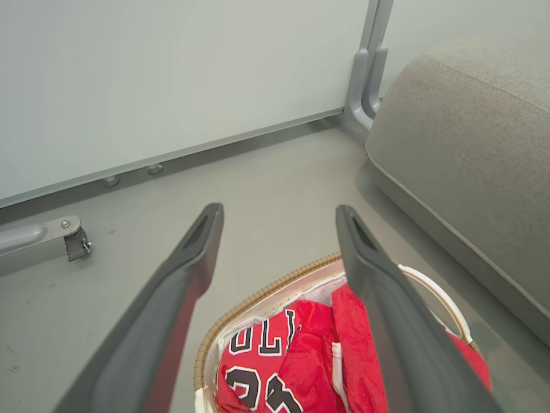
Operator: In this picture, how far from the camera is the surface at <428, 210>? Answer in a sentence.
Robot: Relative to the camera, the surface at <428, 210> sits at a depth of 18.6 inches.
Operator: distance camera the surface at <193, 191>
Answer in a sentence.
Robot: The camera is separated from the surface at <193, 191> by 24.8 inches.
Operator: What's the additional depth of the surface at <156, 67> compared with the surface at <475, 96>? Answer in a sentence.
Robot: The front-to-back separation from the surface at <475, 96> back to the surface at <156, 67> is 4.0 inches.
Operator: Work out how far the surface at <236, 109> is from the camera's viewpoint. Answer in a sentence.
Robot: The range from the camera to the surface at <236, 109> is 24.0 inches.
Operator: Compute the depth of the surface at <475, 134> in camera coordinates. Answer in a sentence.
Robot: The distance from the camera to the surface at <475, 134> is 14.7 inches.
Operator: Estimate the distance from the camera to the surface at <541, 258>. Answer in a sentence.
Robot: The distance from the camera to the surface at <541, 258> comes out to 13.5 inches.
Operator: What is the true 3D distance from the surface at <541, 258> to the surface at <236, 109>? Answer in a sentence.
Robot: The surface at <541, 258> and the surface at <236, 109> sit about 22.4 inches from each other.
